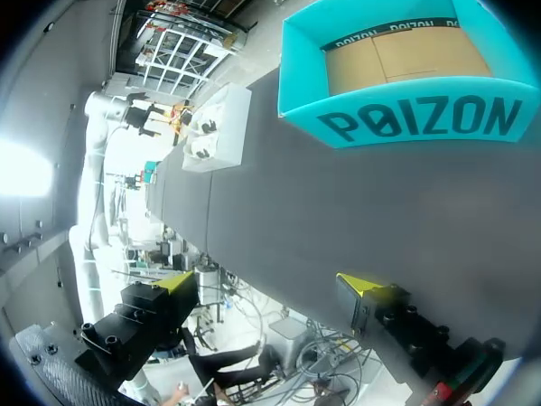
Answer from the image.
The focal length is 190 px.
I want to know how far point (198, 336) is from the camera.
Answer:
2481 millimetres.
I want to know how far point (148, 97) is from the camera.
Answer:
3644 millimetres.
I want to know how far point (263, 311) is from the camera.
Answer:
1594 millimetres.
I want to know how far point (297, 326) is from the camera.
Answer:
1061 millimetres.
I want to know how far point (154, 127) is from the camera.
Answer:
4004 millimetres.
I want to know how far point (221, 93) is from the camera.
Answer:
628 millimetres.
